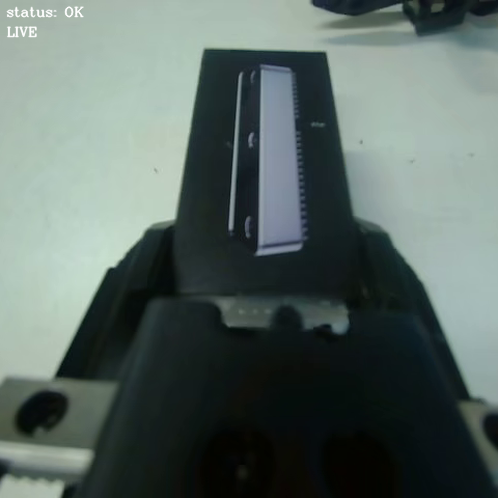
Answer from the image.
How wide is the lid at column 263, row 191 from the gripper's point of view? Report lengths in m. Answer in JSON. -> {"answer_m": 0.055}
